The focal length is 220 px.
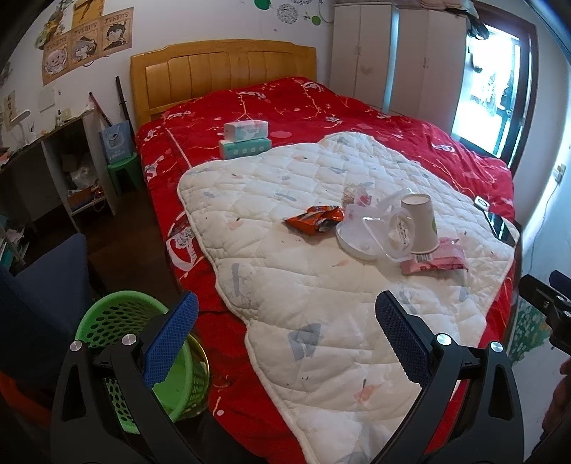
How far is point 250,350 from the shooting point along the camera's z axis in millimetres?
243

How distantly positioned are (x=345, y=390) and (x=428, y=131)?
4.957 ft

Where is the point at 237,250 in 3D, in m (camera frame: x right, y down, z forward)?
(-0.076, 0.030, 0.329)

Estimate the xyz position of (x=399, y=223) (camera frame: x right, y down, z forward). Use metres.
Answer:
(0.163, -0.011, 0.293)

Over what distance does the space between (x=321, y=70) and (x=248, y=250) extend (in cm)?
250.5

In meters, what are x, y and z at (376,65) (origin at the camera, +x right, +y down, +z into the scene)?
(0.881, -1.638, 1.592)

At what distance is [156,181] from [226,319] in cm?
60.9

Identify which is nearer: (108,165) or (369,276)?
(369,276)

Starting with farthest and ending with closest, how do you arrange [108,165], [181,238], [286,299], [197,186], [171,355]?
[108,165] → [197,186] → [181,238] → [286,299] → [171,355]

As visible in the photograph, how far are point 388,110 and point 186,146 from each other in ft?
6.526

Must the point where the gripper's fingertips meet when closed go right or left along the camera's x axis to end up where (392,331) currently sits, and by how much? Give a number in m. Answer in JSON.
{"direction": "right", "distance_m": 0.048}

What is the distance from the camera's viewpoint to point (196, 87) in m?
1.365

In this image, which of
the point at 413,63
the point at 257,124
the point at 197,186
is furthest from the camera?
the point at 413,63

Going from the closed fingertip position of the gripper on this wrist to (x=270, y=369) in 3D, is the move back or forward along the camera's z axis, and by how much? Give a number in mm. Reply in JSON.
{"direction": "forward", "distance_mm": 90}

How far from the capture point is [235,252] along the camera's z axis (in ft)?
1.076

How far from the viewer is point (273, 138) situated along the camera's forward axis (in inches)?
30.84

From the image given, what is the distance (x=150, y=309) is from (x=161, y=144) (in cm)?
89.1

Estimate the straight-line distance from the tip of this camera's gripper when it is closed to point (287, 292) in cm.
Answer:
14.8

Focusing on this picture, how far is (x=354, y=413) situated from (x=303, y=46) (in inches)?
99.71

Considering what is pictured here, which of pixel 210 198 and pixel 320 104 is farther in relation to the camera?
pixel 320 104

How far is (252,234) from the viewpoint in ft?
1.139

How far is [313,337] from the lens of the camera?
0.234 metres

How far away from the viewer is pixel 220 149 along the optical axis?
65.5 centimetres

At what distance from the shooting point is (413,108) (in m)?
1.579

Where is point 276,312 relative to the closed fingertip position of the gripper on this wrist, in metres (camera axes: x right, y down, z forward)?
(-0.013, 0.065, 0.126)

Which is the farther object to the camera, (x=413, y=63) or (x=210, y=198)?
(x=413, y=63)

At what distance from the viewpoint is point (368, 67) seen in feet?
5.480
